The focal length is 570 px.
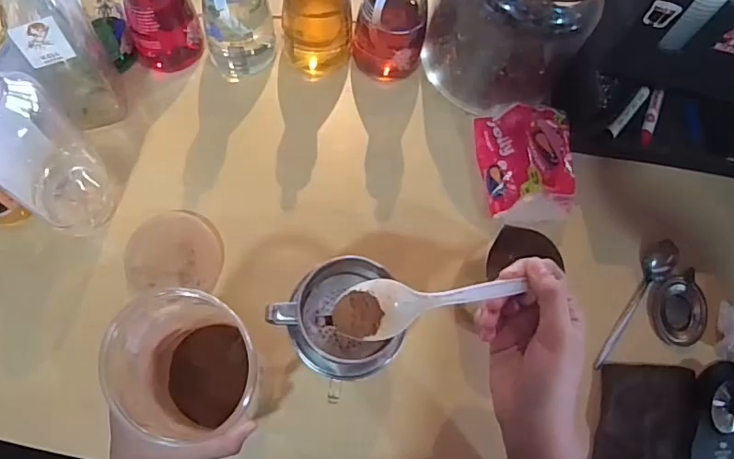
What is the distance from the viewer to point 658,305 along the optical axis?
1.788ft

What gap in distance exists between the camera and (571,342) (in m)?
0.354

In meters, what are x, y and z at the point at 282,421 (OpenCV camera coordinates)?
(-0.073, 0.171, 0.479)

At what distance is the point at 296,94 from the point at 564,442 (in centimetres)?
41.1

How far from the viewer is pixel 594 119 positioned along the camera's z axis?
0.545 meters

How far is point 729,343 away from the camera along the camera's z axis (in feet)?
1.701

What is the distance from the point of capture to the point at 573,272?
0.544 metres

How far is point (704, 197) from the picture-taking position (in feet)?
1.912

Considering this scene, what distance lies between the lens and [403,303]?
35.2cm

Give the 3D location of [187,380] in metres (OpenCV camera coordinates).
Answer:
(-0.148, 0.126, 0.444)

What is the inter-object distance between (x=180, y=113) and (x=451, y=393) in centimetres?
38.2

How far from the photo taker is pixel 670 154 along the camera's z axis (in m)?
0.583

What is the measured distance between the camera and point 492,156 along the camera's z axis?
0.549 metres

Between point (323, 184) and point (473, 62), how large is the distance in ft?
0.611

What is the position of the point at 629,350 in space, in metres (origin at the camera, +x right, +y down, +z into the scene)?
(0.266, 0.118, 0.515)
